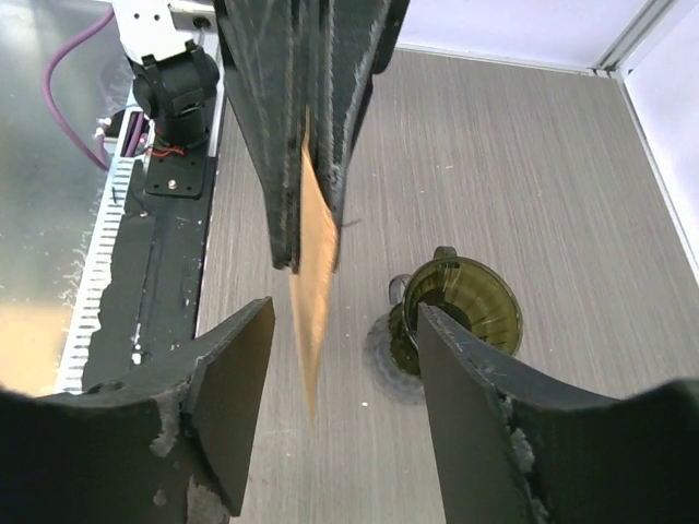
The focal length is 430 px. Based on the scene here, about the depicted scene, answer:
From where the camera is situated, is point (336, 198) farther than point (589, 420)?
Yes

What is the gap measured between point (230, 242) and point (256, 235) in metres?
0.032

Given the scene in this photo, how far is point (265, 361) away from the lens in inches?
5.65

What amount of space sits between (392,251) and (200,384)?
49.0 cm

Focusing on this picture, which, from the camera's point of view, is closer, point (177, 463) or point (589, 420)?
point (589, 420)

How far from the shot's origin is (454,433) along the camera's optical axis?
3.89 inches

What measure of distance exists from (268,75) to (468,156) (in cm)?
59.4

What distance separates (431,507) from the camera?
1.451 ft

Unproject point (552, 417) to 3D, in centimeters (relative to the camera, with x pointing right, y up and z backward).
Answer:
(2.5, -1.9, -5.2)

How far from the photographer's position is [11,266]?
1.547 feet

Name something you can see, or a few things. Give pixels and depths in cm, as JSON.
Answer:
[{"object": "dripper", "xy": [464, 311], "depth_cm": 40.8}, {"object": "coffee filter", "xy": [311, 317], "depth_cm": 11.3}]

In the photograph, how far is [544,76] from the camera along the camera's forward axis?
768 mm

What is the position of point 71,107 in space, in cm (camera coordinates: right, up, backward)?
(-37.8, 20.8, -57.2)

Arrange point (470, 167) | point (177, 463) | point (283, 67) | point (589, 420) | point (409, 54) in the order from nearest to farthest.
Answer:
1. point (589, 420)
2. point (177, 463)
3. point (283, 67)
4. point (470, 167)
5. point (409, 54)

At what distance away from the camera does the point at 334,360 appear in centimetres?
49.0

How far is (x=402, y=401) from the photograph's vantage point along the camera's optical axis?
0.483 m

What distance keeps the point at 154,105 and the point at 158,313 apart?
0.232 m

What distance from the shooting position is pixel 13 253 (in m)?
0.478
